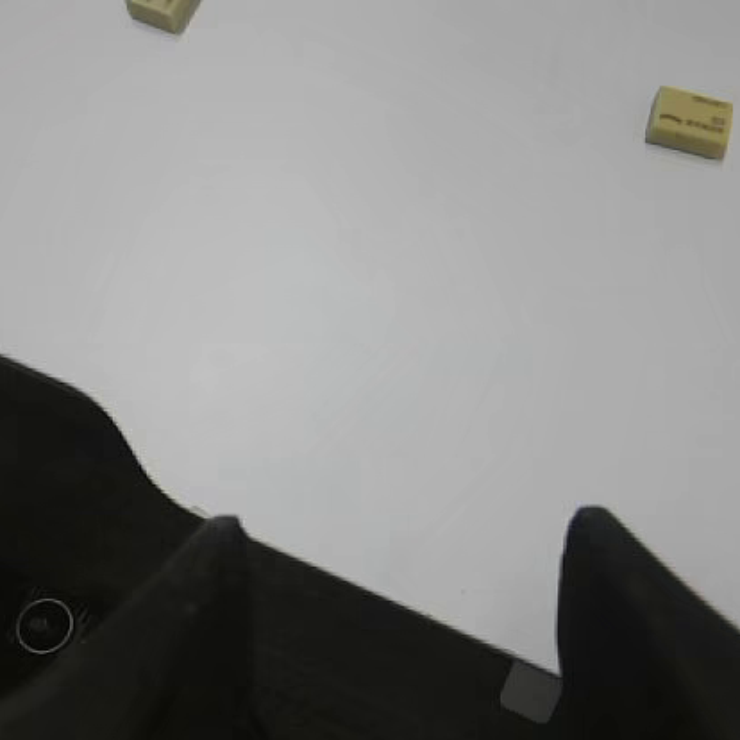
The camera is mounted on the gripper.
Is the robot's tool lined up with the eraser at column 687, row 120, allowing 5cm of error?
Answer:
No
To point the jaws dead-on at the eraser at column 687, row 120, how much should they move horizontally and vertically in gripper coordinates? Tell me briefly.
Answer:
Go 11.7cm right and 2.6cm up.
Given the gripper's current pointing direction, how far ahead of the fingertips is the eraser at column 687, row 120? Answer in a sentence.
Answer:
Ignoring sideways offset, the eraser at column 687, row 120 is ahead of the fingertips along the approach axis by 27.3cm.
